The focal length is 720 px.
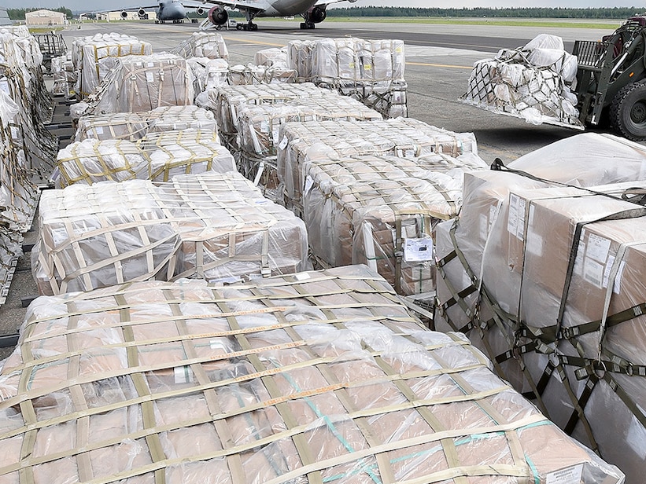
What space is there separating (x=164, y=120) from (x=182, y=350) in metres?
5.72

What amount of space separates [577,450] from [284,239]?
2598mm

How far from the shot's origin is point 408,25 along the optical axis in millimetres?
69024

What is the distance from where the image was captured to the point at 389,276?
4.95 m

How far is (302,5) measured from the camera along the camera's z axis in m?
53.0

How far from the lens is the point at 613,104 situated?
531 inches

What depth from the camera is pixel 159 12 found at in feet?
253

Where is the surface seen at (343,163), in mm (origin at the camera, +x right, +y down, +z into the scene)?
(191, -653, 6012)

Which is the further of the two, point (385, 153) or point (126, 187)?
point (385, 153)

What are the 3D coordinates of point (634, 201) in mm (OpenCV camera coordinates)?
(1437, -188, 3156)

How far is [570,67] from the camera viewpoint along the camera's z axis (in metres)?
14.6

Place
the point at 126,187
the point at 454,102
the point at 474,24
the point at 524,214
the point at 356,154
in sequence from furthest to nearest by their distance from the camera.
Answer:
1. the point at 474,24
2. the point at 454,102
3. the point at 356,154
4. the point at 126,187
5. the point at 524,214

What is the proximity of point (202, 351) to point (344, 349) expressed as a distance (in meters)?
0.55

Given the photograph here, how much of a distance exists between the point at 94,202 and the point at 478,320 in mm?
2477

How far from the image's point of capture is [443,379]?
2.68 m

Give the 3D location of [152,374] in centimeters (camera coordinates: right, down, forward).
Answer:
(-62, 50, 280)

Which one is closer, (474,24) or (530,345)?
(530,345)

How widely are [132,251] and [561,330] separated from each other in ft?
8.14

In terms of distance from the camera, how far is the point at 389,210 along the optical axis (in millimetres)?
4849

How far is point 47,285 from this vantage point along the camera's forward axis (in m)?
4.42

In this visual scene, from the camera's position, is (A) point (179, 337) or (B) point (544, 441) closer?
(B) point (544, 441)

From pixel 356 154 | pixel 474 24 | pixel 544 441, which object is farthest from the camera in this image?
pixel 474 24

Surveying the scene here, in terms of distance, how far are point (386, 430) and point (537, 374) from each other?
1247 mm
